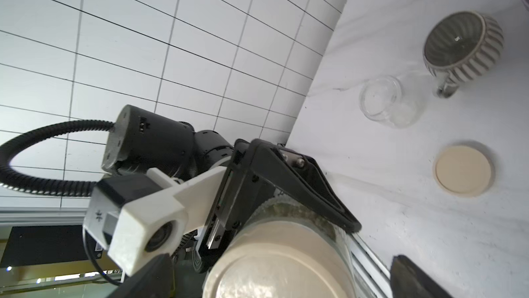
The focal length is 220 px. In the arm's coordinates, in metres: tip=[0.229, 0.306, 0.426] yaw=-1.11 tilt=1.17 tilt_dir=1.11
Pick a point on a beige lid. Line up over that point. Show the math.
Beige lid: pixel (463, 168)
Where the gripper would land: (305, 264)
Gap right in the picture ≈ -0.034 m (measured parallel to the ground, though from here the point appears right of the landing spot)
Gap up in the picture ≈ 0.105 m
Picture right, in the arm's axes = (cos(yaw), sin(yaw)) = (cos(-1.11), sin(-1.11)) = (0.445, -0.896)
Picture up, in the arm's axes = (-sin(yaw), cos(yaw)) = (0.896, 0.445)
Move = gap right * picture right + gap up * picture up = -0.034 * (0.445, -0.896) + 0.105 * (0.896, 0.445) = (0.079, 0.077) m
Goal = tip + move = (0.229, 0.306) + (0.079, 0.077) = (0.308, 0.383) m
Length of the move = sqrt(0.079^2 + 0.077^2) = 0.110 m
Lined up already (within 0.02 m)? 0.110 >= 0.02, so no
